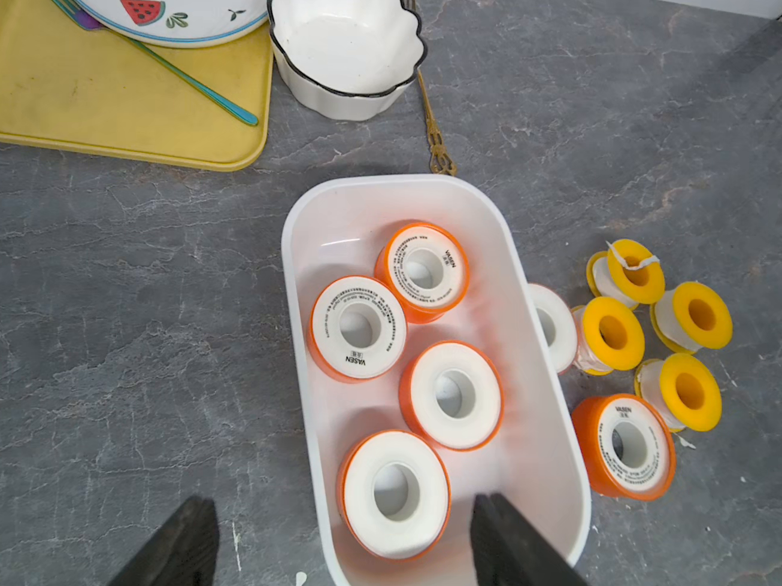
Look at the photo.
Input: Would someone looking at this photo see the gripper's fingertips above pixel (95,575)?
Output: Yes.
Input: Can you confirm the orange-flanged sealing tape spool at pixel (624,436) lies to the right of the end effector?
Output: Yes
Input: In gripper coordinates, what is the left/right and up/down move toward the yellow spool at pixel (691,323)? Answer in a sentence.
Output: The sideways and vertical offset from the gripper's axis to the yellow spool at pixel (691,323) is 0.306 m right and 0.100 m down.
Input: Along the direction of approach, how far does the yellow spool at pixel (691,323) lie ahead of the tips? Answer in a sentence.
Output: Depth-wise, along the approach, the yellow spool at pixel (691,323) lies in front of the fingers by 0.236 m.
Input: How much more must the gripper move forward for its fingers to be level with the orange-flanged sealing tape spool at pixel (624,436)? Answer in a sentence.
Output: The forward offset of the orange-flanged sealing tape spool at pixel (624,436) from the gripper's fingertips along the tool axis is 0.171 m.
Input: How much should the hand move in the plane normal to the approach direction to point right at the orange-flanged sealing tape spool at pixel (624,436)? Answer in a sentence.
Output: To center the orange-flanged sealing tape spool at pixel (624,436) on the tool axis, the gripper moves 0.224 m right and 0.157 m down.
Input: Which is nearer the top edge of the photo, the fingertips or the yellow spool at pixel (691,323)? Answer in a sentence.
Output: The yellow spool at pixel (691,323) is nearer the top of the photo than the fingertips.
